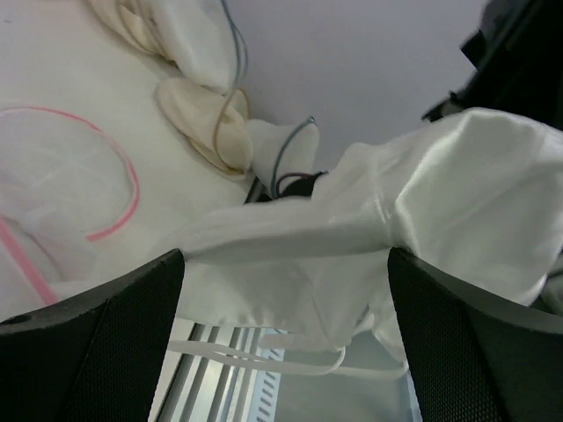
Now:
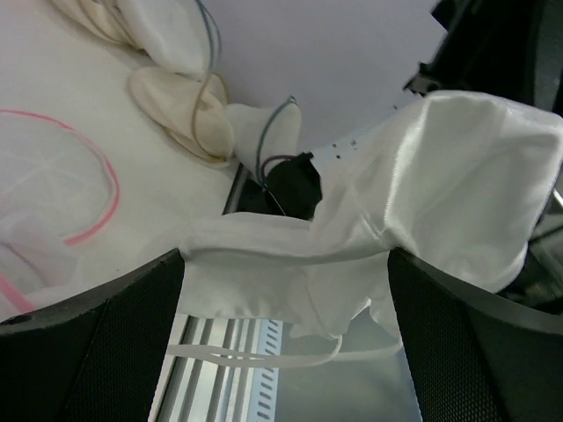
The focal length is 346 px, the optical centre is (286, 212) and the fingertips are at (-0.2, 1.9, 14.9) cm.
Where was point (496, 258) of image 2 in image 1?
[515, 280]
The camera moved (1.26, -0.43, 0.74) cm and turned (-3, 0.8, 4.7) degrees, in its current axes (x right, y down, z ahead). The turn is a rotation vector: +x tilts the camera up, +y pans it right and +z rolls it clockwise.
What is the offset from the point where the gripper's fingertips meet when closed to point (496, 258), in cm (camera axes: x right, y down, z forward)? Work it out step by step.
In image 1: (515, 280)
Lens distortion: small, but there's too little parallax to triangulate reliably
Estimated depth: about 14.2 cm
Right of the camera = (x - centre x) * depth / focal length = (496 - 286) * 14.2 / 346 = 8.6 cm
Down from the camera = (y - centre y) * depth / focal length = (258 - 212) * 14.2 / 346 = 1.9 cm
Offset = (right, down, depth) - fingertips = (8.6, 1.9, 14.2) - (-0.2, 1.9, 14.9) = (8.8, 0.0, -0.7) cm
Would the fingertips close on that exact spot? no
